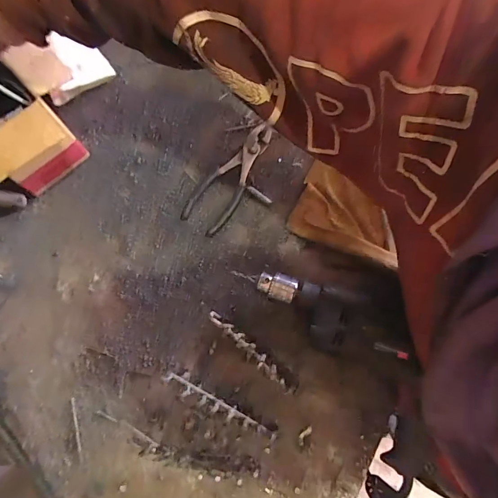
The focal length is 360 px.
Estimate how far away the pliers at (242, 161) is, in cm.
57.8
